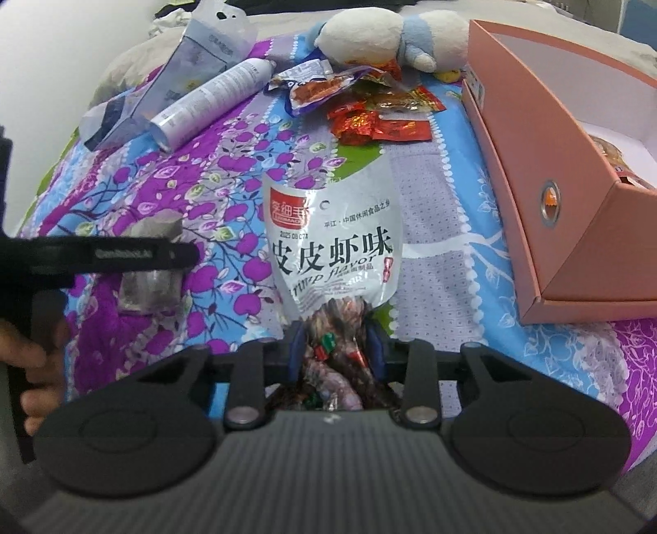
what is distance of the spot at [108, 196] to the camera 30 cm from the camera.
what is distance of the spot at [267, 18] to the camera 52 cm from the camera.
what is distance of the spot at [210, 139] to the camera 34 cm from the camera.
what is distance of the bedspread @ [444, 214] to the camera 22 cm from the camera.
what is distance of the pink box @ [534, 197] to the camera 16 cm from the camera.
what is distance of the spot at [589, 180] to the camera 10 cm from the camera.
